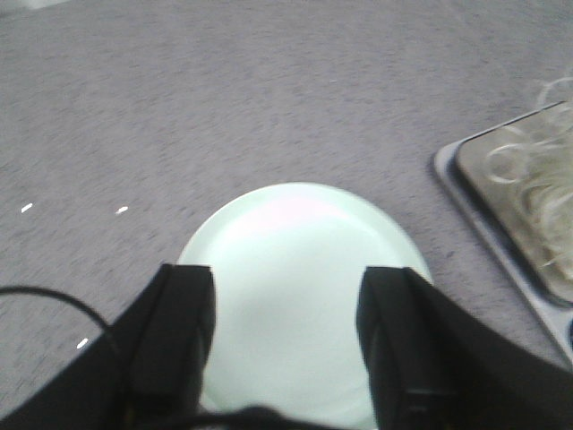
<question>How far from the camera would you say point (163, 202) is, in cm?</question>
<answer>35.8cm</answer>
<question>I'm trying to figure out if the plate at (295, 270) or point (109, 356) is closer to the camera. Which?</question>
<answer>point (109, 356)</answer>
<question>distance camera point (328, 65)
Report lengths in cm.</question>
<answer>43.3cm</answer>
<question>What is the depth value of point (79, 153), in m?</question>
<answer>0.378m</answer>
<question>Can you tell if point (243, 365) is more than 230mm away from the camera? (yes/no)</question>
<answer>yes</answer>
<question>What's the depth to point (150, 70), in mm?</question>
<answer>423mm</answer>
